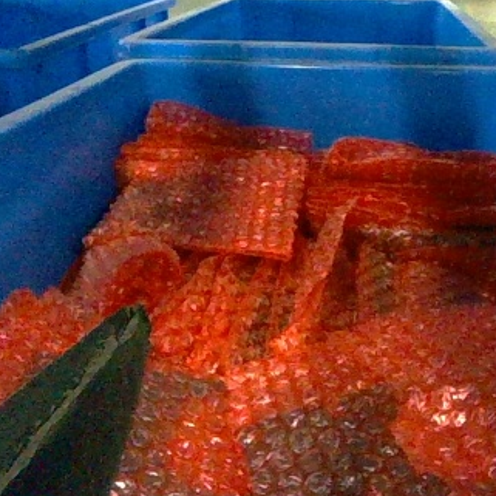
Q: Tell me whether the large blue bin seen at <10, 197> is left or right of the end effector.
A: Left
Q: please estimate depth for the large blue bin seen at <10, 197>
Give it in millimeters.
A: About 356mm
